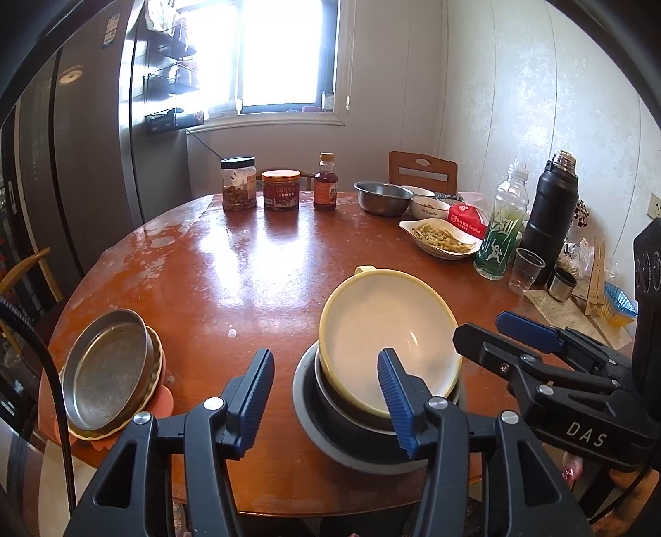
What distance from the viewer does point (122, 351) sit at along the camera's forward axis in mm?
193

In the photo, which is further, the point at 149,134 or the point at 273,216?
the point at 149,134

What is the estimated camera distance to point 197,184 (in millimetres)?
1284

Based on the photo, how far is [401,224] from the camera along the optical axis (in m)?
0.511

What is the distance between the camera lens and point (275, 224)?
551mm

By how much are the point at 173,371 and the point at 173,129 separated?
3.388ft

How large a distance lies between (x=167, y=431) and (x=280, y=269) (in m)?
0.346

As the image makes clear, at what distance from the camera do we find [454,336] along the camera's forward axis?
13.4 centimetres

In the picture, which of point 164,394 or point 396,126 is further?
point 396,126

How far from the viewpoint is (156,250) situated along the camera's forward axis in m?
0.439

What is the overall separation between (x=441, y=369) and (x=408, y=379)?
0.334ft

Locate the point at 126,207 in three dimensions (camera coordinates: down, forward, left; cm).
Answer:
(-31.2, 70.8, 77.2)

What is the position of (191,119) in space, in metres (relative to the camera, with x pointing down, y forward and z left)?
(-0.774, 0.843, 0.624)

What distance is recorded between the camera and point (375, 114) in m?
1.199

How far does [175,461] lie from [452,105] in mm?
1764

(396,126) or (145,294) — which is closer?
(145,294)

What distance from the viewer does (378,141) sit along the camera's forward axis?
1299mm

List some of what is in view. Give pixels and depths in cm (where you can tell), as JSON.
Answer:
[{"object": "round wooden table", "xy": [248, 269], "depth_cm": 39.8}, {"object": "metal plate", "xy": [105, 368]}, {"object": "black flask", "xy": [545, 215]}, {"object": "green bottle", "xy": [498, 240], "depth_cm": 37.9}, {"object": "plastic cup", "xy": [524, 271], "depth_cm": 35.9}, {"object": "steel bowl", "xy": [382, 198], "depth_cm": 60.0}]
